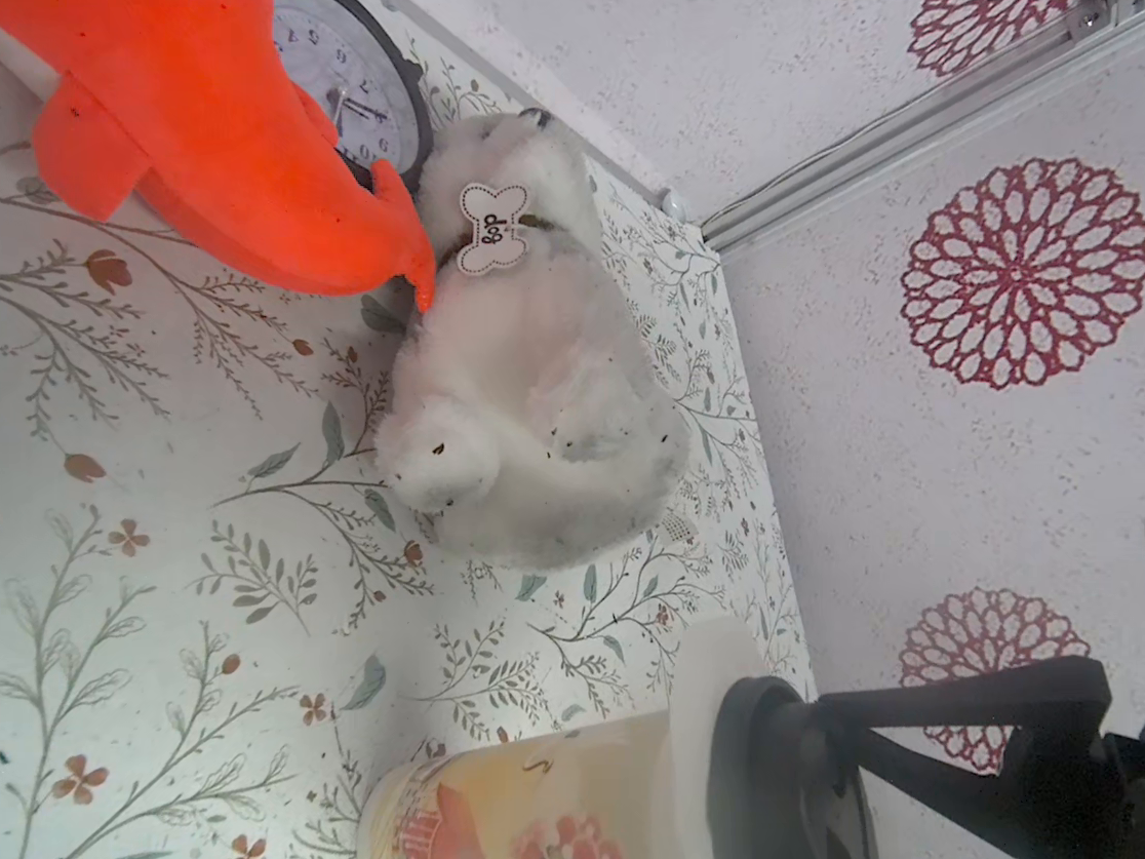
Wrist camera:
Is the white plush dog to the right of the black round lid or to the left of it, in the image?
Left
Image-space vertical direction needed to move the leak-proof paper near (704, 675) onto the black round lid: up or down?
Down
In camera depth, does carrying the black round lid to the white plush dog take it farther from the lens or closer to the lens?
Farther
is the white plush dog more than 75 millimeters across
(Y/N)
Y
